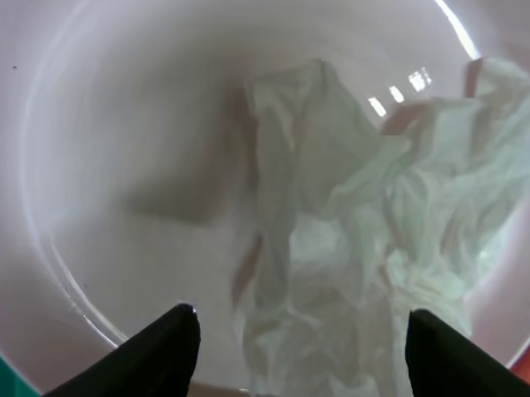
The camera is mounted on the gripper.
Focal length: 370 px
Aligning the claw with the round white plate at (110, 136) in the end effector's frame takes 0.061 metres to the left and 0.037 metres up.
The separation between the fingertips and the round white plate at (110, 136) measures 0.082 metres.
